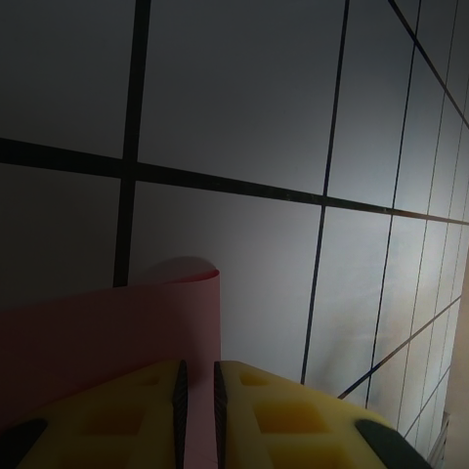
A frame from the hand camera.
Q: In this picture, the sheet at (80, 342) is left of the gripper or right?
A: left
